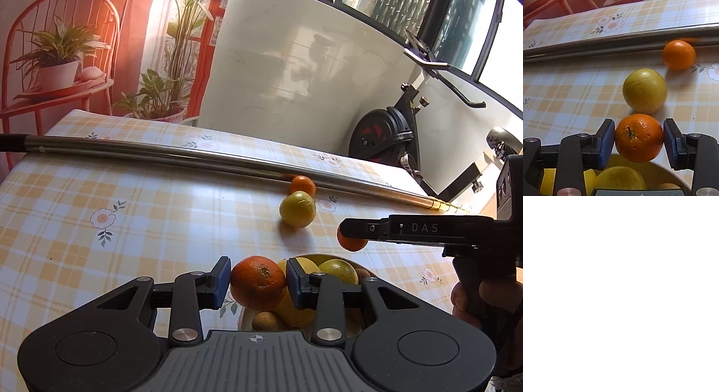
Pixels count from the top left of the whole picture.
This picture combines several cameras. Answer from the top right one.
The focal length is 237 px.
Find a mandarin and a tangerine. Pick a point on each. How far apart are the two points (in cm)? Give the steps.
Mandarin: pixel (678, 55), depth ≈ 26.5 cm
Tangerine: pixel (639, 138), depth ≈ 13.0 cm
Difference in the image plane ≈ 7.1 cm
Depth difference = 26.5 - 13.0 = 13.5 cm
Total distance = √(difference in the image plane² + depth difference²) = √(7.1² + 13.5²) = 15.3 cm
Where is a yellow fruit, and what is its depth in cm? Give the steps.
Location: (644, 90)
Edges: (631, 73), (659, 108)
Size in the image = √((659 - 631)² + (108 - 73)²) = 45 px
Real size ≈ 4.6 cm
Distance = focal length · real size / size in the image = 237 · 4.6 / 45 = 24.2 cm
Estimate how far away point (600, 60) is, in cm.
35.4
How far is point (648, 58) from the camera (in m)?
0.32
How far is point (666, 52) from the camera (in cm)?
27.4
